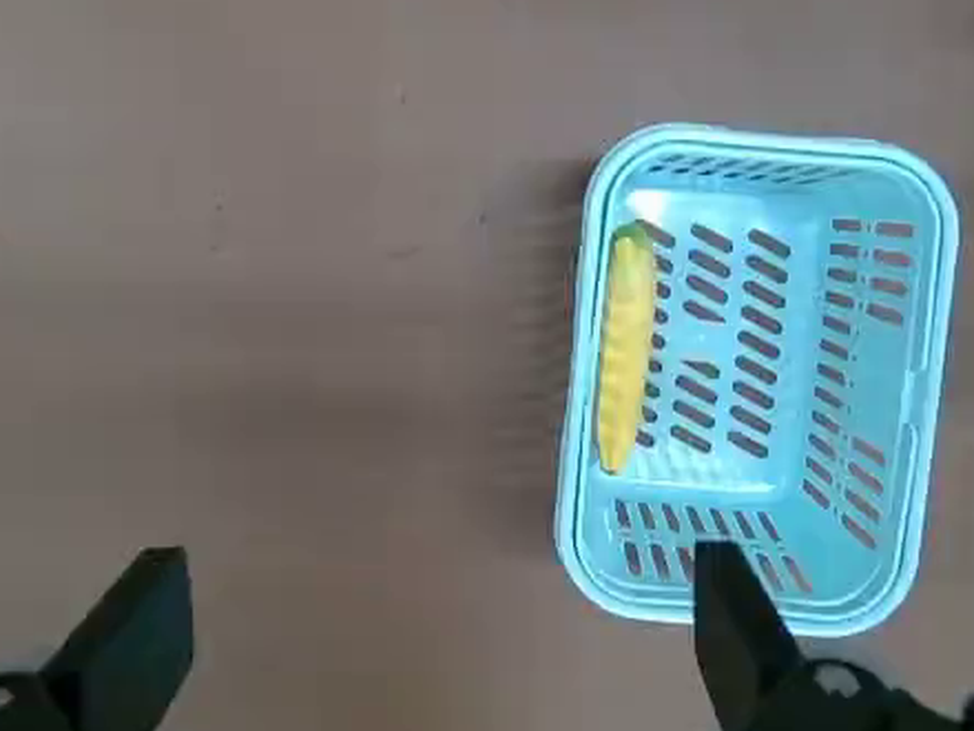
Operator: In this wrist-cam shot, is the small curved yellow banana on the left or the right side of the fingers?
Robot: Right.
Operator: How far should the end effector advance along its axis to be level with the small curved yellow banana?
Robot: 409 mm.
